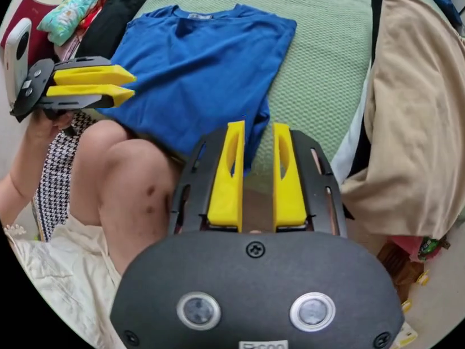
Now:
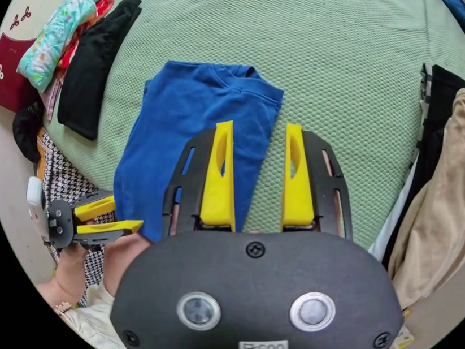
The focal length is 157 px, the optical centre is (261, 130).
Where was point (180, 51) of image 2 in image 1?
[192, 1]
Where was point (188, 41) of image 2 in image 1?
out of view
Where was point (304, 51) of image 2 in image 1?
out of view
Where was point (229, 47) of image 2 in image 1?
out of view
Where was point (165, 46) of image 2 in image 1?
out of view
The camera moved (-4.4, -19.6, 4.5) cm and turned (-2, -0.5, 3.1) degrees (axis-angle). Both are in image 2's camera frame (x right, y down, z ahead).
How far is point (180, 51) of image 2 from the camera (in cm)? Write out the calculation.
In image 1: (192, 1)
Lens distortion: too large to triangulate
Estimated depth ~ 26.1 cm
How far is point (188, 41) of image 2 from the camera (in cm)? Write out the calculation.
In image 1: out of view, so can't triangulate
Estimated depth ~ 26.4 cm
